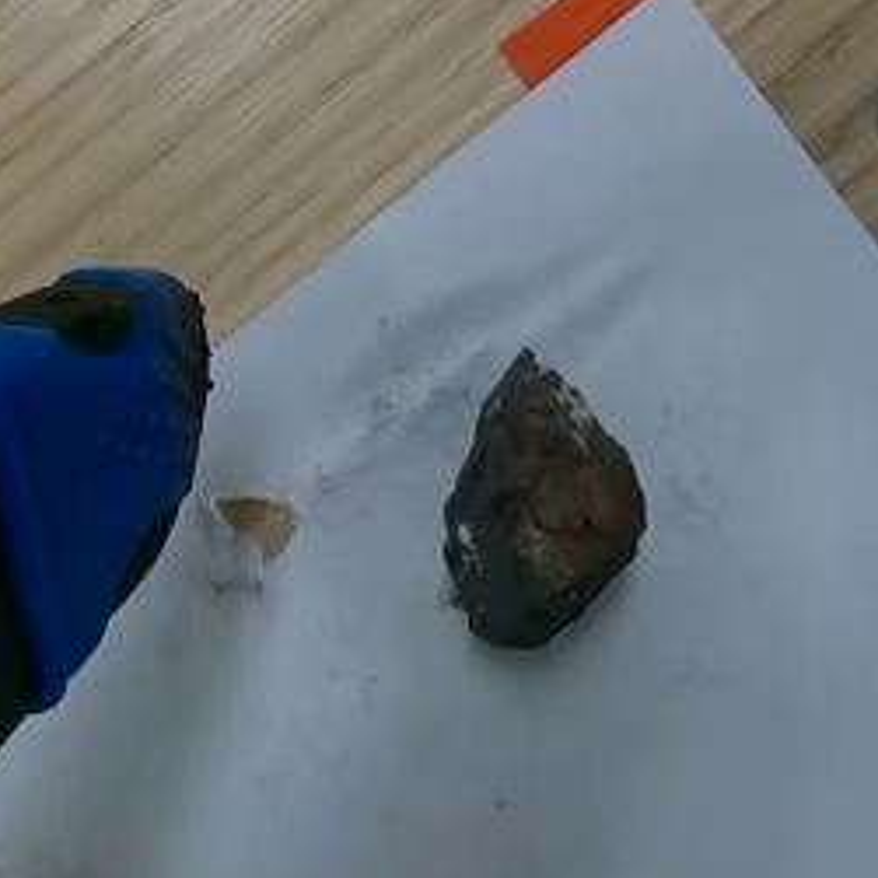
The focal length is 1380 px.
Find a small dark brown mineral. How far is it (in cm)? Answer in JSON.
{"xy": [550, 508], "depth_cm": 13.0}
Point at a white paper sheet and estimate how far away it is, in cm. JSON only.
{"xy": [876, 827], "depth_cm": 15.4}
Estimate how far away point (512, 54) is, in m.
0.15
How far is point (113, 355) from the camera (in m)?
0.10
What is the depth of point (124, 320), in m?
0.10
